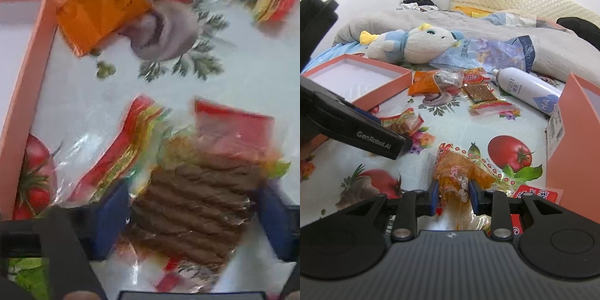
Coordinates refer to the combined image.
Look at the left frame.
closer one (the tabletop near x=295, y=77, the brown stick packet near x=195, y=208): The brown stick packet
width across the brown stick packet near x=195, y=208: 4.6 cm
the brown stick packet near x=195, y=208 → the tabletop near x=295, y=77 length: 11.7 cm
